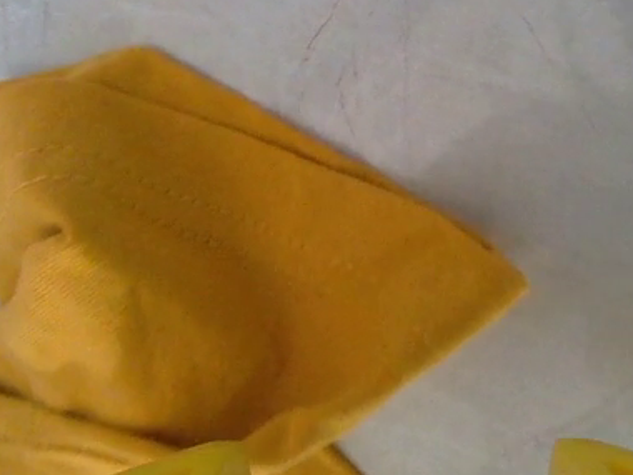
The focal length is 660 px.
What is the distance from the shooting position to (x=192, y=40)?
11.5cm

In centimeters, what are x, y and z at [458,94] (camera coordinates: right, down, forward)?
(2.1, -2.1, 9.5)

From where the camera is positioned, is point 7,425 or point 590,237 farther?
point 7,425

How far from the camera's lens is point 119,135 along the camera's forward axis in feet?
0.377

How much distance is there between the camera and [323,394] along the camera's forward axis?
114 mm

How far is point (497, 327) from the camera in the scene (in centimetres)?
10.6

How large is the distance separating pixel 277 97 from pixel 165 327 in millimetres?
42

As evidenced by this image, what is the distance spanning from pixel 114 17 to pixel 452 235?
2.89 inches

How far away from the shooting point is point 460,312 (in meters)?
0.098

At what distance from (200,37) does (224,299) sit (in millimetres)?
45

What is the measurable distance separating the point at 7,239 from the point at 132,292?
2.9 cm

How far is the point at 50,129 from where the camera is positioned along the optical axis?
0.113 meters

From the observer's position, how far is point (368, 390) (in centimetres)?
10.6

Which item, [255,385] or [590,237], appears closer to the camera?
[590,237]

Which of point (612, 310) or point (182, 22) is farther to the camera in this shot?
point (182, 22)

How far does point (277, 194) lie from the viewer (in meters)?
0.113

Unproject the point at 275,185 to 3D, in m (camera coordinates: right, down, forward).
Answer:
(-0.007, -0.009, 0.113)
